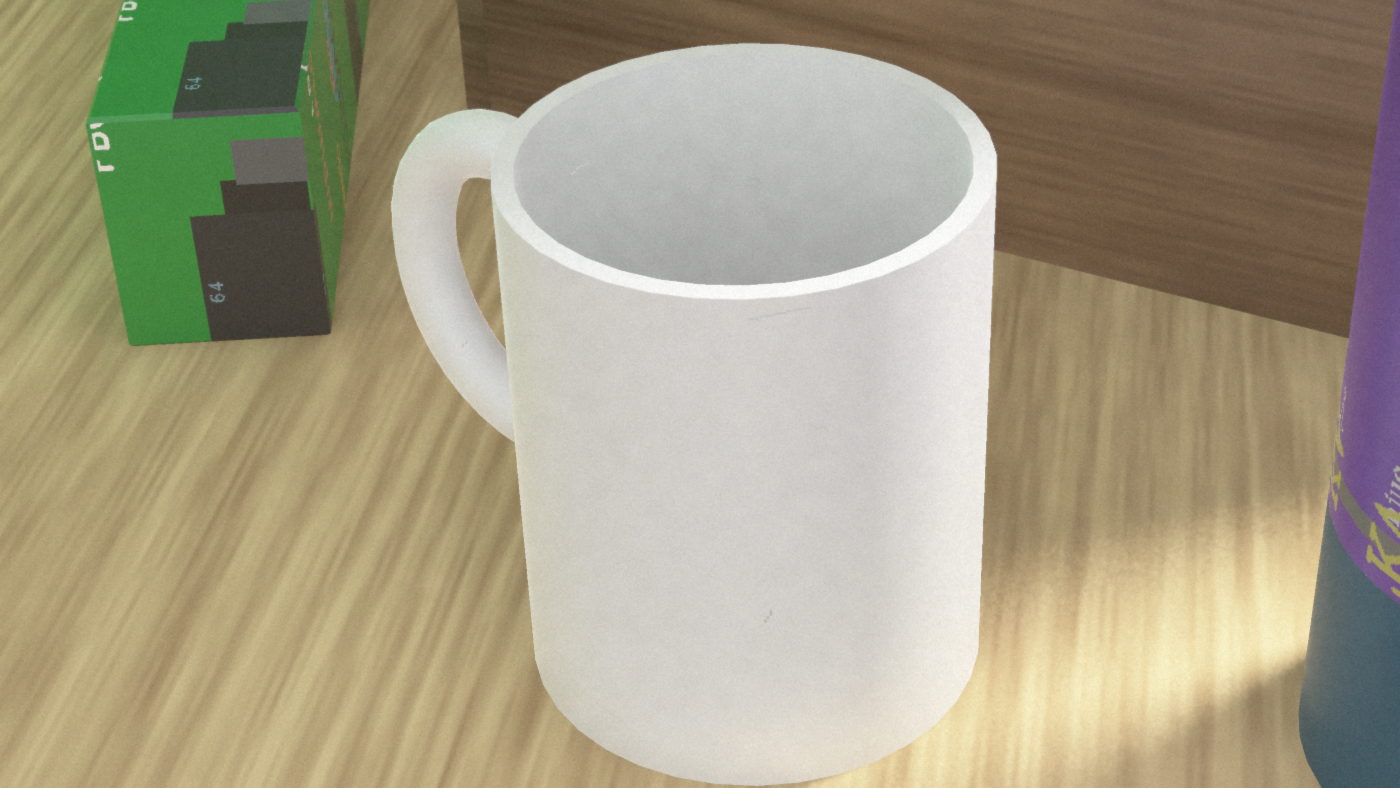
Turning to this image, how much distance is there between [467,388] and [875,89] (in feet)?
0.274

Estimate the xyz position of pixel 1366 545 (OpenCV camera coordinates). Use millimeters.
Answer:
(85, 19, 324)

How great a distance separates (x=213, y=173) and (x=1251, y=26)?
175 millimetres

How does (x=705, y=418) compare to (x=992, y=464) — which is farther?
(x=992, y=464)

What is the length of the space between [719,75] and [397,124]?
6.50 inches

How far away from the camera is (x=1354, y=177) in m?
0.424

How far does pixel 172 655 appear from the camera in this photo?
0.382 meters

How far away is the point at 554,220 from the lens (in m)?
0.358

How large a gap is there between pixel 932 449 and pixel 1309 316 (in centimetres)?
13.3

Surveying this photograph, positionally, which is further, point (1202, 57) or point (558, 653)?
point (1202, 57)

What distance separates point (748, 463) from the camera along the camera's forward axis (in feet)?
1.060

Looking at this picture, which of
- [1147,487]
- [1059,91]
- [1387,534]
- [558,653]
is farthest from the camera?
[1059,91]

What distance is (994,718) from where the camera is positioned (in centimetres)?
36.5

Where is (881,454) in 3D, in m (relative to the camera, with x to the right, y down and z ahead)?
(0.023, 0.008, 0.328)

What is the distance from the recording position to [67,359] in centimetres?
44.9

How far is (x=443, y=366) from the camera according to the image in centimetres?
39.7

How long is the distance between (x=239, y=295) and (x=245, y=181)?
0.023 m

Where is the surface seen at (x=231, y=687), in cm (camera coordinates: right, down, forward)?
(-6.9, 4.3, 37.6)

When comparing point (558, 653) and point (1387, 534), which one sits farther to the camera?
point (558, 653)

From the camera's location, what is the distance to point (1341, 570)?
333mm

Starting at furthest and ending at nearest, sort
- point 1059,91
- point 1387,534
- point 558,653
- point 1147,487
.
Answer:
point 1059,91 > point 1147,487 > point 558,653 > point 1387,534

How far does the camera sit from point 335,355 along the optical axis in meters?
0.447

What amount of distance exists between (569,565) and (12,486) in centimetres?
11.9
